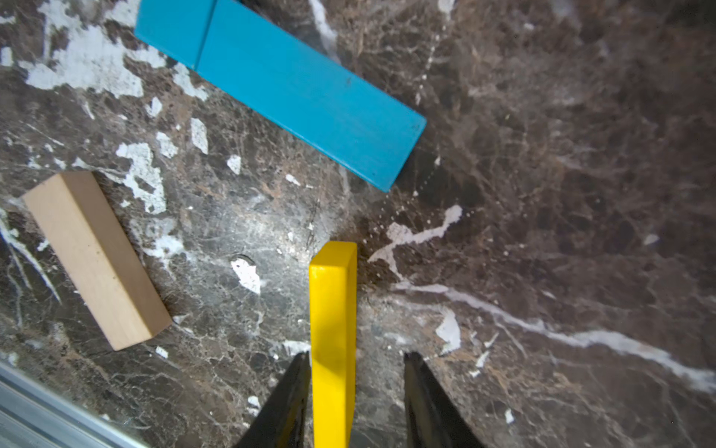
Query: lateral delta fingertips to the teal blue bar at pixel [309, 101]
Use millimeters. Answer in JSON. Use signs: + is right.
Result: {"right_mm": -18}
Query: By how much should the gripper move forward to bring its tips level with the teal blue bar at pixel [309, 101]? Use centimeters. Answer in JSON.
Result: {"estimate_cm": 4.3}
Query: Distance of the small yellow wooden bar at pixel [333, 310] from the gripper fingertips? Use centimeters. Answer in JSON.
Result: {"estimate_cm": 2.2}
